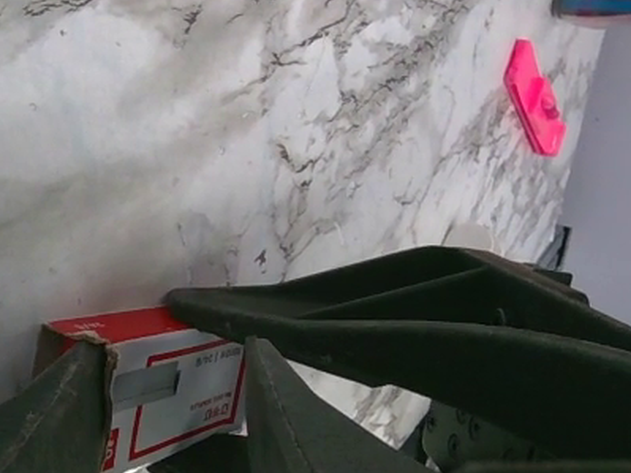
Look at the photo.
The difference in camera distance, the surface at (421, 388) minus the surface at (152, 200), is -2.3 centimeters.
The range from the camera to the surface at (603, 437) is 11.7 centimeters.
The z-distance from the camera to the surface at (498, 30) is 38.5 centimeters.
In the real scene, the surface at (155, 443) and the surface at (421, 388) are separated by 6.7 centimeters, point to point.
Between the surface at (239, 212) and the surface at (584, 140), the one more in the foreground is the surface at (239, 212).
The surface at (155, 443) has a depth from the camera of 16.3 centimeters.
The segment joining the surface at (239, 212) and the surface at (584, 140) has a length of 64.2 centimeters.
